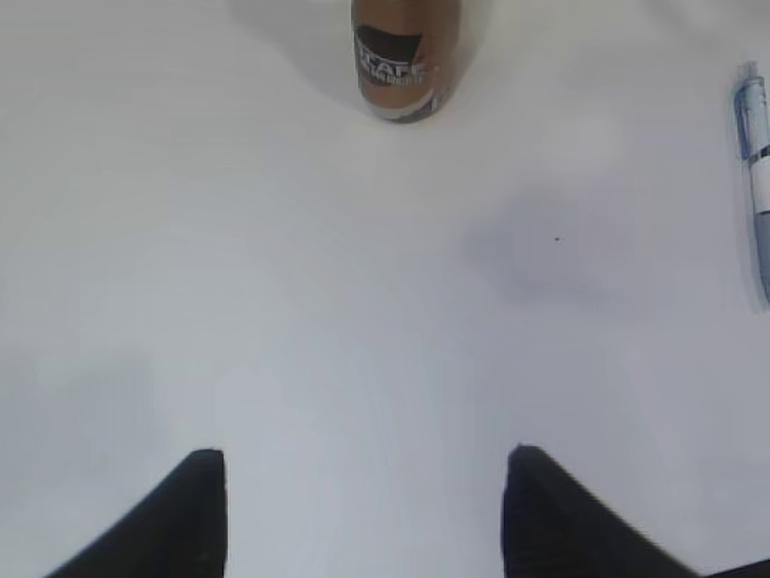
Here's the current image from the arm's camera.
Prompt: Counting pixel columns from the left edge, does the pen at (752,95) sit in a lower-numbered column than the coffee bottle at (405,36)?
1: no
2: yes
Response: 1

Prompt: Suppose the coffee bottle at (405,36) and the pen at (752,95) trade spots. Would the coffee bottle at (405,36) then be the one farther left in the image?
1: no
2: yes
Response: 1

